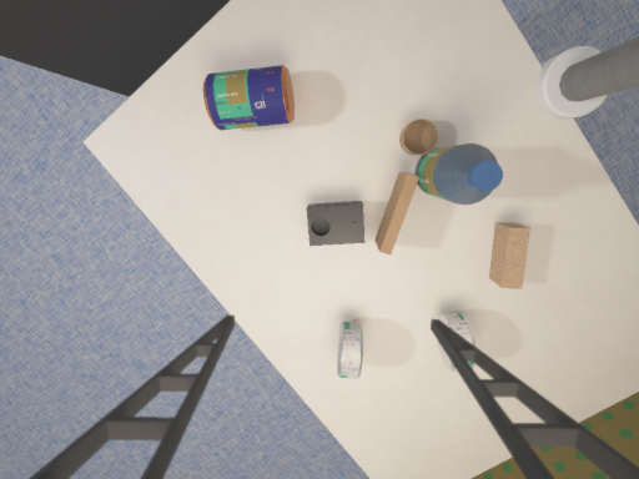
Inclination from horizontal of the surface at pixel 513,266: 0°
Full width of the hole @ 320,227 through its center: 0.027 meters
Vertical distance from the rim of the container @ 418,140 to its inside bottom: 0.027 meters
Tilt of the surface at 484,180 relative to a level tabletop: 0°
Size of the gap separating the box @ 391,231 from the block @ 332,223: 0.019 meters
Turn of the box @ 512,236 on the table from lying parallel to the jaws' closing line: 88°
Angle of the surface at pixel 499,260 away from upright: 1°
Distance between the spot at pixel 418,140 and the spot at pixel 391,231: 0.149 meters
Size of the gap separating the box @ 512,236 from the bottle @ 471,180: 0.084 meters
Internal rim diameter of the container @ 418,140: 0.046 meters
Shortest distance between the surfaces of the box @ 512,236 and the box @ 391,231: 0.149 meters
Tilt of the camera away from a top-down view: 13°
